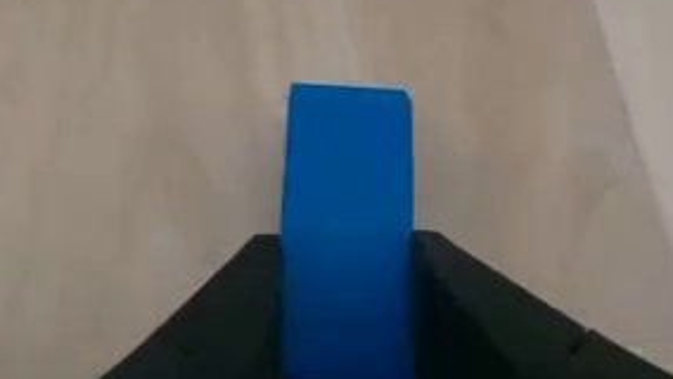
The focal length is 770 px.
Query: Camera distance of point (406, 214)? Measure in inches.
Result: I'd estimate 4.5in.
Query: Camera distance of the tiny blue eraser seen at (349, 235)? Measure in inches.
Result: I'd estimate 4.4in.
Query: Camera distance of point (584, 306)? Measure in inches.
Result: I'd estimate 5.0in.
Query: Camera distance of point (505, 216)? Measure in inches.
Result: I'd estimate 5.1in.
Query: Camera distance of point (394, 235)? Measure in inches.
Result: I'd estimate 4.4in.
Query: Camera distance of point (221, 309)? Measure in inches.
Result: I'd estimate 3.2in.
